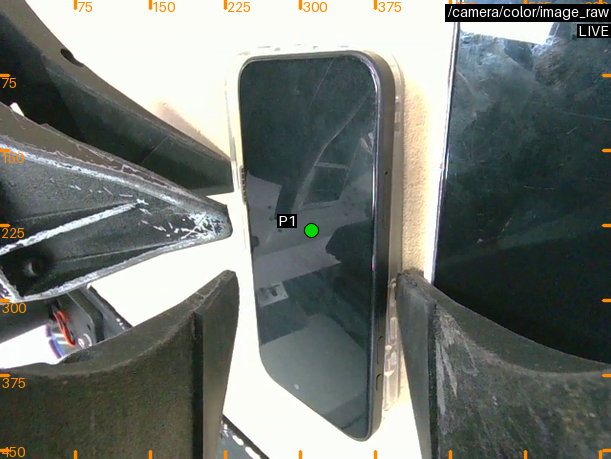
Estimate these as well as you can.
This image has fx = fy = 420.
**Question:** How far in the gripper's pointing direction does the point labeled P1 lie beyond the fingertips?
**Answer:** 1.5 cm

